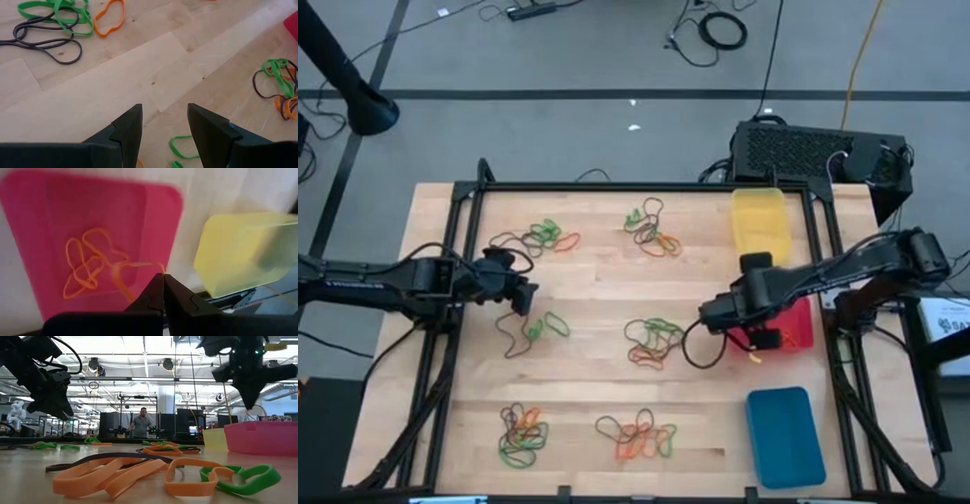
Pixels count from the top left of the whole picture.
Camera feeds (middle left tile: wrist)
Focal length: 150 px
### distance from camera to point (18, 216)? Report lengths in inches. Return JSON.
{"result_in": 5.9}

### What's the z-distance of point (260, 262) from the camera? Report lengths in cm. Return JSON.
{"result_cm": 32.4}

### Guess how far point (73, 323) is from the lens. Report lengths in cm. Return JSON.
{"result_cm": 3.5}

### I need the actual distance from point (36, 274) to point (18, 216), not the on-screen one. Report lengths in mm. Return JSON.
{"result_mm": 74}

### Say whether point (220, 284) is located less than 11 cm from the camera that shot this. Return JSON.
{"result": false}

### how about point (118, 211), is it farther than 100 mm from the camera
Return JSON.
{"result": true}

